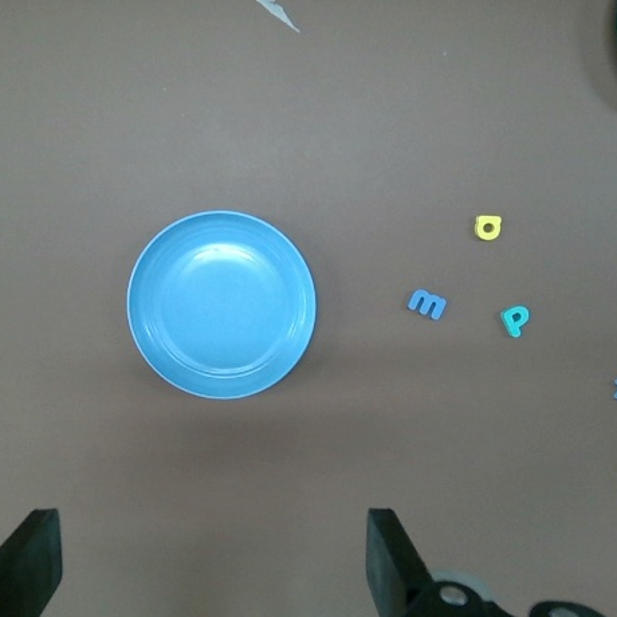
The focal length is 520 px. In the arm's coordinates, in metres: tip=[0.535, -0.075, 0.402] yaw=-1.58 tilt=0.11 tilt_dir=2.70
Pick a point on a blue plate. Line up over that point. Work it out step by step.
Blue plate: pixel (221, 291)
Going straight down, the gripper lands at: (255, 312)
Offset right in the image ≈ -0.035 m
Offset up in the image ≈ 0.023 m
Image right, in the arm's axes = (cos(yaw), sin(yaw)) = (cos(-1.58), sin(-1.58)) = (-0.009, -1.000)
Image up, in the arm's axes = (-sin(yaw), cos(yaw)) = (1.000, -0.009)
Move = offset right · image right + offset up · image up = -0.035 · (-0.009, -1.000) + 0.023 · (1.000, -0.009) = (0.023, 0.035) m
Goal = tip + move = (0.535, -0.075) + (0.023, 0.035) = (0.558, -0.040) m
Length of the move = √(0.023² + 0.035²) = 0.042 m
Already lined up (within 0.02 m)? 0.042 ≥ 0.02, so no
